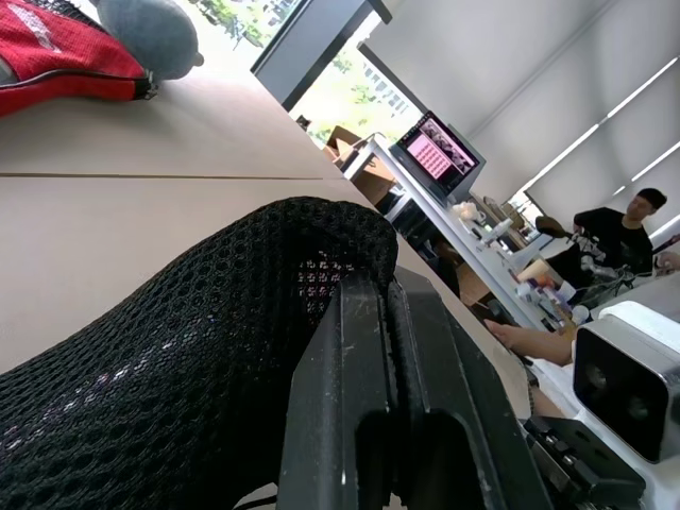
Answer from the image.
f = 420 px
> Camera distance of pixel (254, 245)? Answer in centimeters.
10.0
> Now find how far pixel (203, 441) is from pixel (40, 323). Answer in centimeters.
11.3
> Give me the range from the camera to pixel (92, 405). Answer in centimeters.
8.7
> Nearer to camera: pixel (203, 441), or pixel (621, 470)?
pixel (203, 441)
